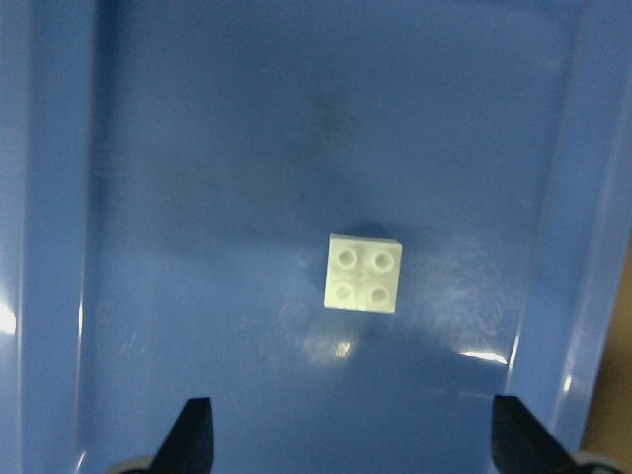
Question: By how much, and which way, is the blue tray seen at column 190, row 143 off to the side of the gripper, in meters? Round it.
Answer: Left: 0.07 meters

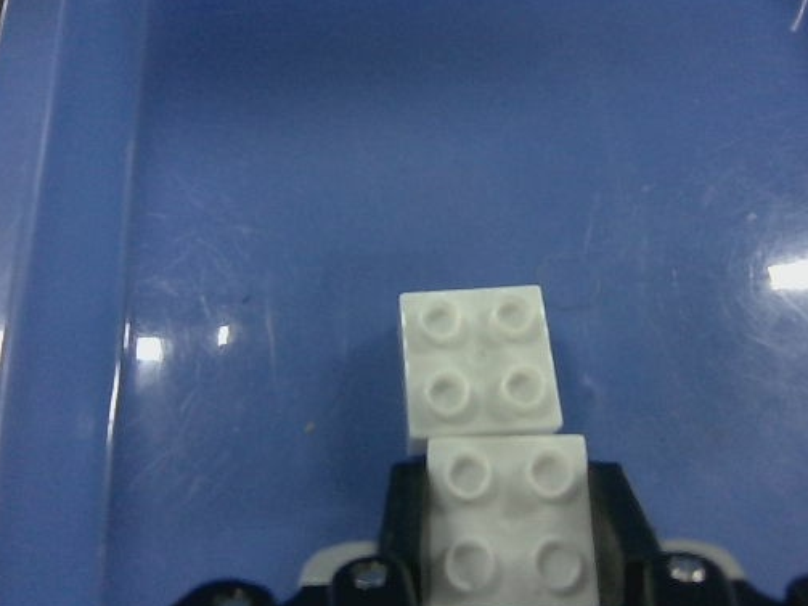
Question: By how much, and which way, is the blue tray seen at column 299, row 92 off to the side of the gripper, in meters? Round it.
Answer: Left: 0.06 meters

